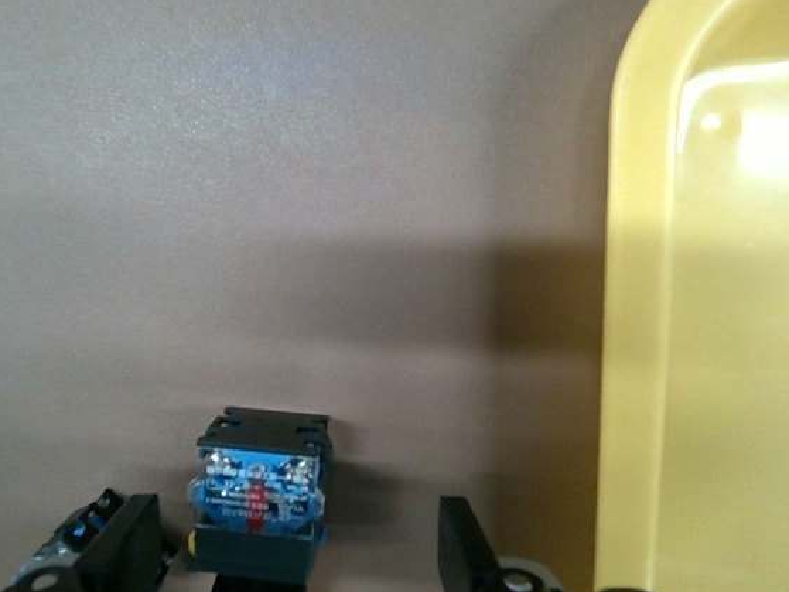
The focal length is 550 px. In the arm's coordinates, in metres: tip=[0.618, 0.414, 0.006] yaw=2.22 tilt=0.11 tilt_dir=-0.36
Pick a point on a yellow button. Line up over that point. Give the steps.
Yellow button: pixel (193, 543)
Spot straight below the gripper: (304, 514)
Gap right in the picture: about -0.027 m
Gap up in the picture: about 0.002 m
Picture right, in the arm's axes = (cos(yaw), sin(yaw)) = (cos(2.22), sin(2.22)) = (-0.605, 0.797)
Picture up, in the arm's axes = (-sin(yaw), cos(yaw)) = (-0.797, -0.605)
Move = gap right * picture right + gap up * picture up = -0.027 * (-0.605, 0.797) + 0.002 * (-0.797, -0.605) = (0.015, -0.023) m
Target = tip + move = (0.618, 0.414) + (0.015, -0.023) = (0.633, 0.391) m
Length of the move = sqrt(0.015^2 + (-0.023)^2) = 0.027 m
Already lined up (within 0.02 m)? 0.027 >= 0.02, so no
